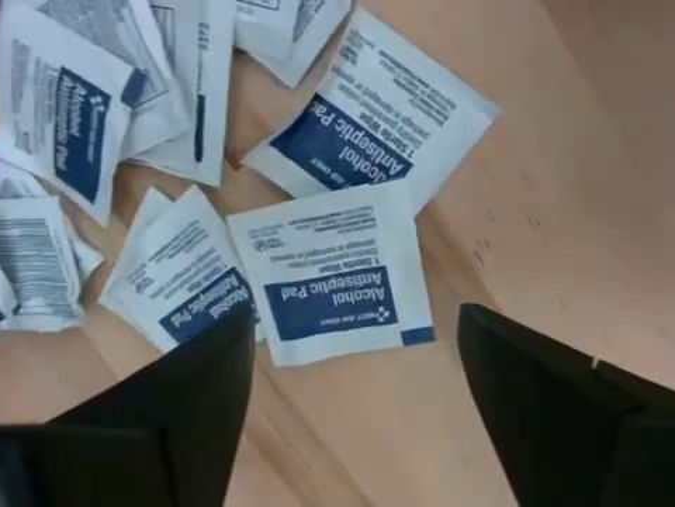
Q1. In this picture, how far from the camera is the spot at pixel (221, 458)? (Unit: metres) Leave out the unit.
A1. 0.08

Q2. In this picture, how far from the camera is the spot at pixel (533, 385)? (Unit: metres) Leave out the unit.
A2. 0.08

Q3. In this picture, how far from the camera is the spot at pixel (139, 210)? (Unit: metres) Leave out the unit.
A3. 0.14

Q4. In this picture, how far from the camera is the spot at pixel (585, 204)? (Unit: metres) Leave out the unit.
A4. 0.12

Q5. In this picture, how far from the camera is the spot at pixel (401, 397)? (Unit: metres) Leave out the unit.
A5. 0.15

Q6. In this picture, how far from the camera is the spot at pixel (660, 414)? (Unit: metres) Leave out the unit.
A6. 0.06

